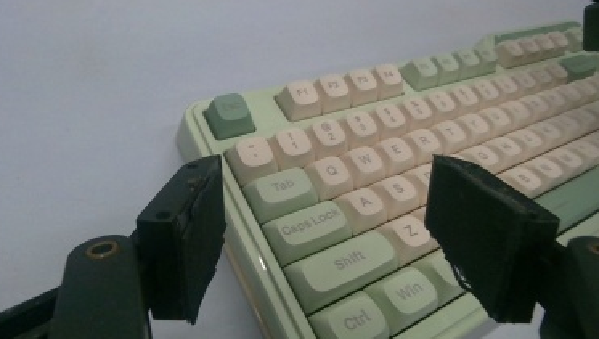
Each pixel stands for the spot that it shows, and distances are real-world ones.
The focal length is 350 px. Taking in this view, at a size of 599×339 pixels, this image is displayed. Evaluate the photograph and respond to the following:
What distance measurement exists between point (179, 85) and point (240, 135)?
8.9 cm

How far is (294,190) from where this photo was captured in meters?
0.140

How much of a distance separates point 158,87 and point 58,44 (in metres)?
0.082

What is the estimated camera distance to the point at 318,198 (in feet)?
0.478

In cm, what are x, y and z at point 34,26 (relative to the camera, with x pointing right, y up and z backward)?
(-18.8, 10.1, -24.2)

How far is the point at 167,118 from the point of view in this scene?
0.665ft

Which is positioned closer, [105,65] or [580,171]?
[580,171]

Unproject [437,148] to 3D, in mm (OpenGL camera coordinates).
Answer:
(68, 10, -175)

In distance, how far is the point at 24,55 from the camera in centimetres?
21.9

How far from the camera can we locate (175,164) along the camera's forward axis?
18.1cm

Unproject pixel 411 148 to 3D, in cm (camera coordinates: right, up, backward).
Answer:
(5.5, 1.0, -17.3)

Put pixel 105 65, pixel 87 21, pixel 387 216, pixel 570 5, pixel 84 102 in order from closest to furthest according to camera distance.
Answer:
pixel 387 216 → pixel 84 102 → pixel 105 65 → pixel 87 21 → pixel 570 5

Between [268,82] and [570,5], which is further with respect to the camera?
[570,5]

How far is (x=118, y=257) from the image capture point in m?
0.064

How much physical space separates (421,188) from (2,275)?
6.86 inches

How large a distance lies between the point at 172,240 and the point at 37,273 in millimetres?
106

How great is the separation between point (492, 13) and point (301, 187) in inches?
14.56

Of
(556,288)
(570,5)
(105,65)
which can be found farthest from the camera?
(570,5)

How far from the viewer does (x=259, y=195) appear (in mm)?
136

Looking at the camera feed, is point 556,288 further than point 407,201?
No

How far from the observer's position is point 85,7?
269mm

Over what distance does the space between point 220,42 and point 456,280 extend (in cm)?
22.7

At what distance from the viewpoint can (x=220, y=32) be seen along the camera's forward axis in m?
0.273
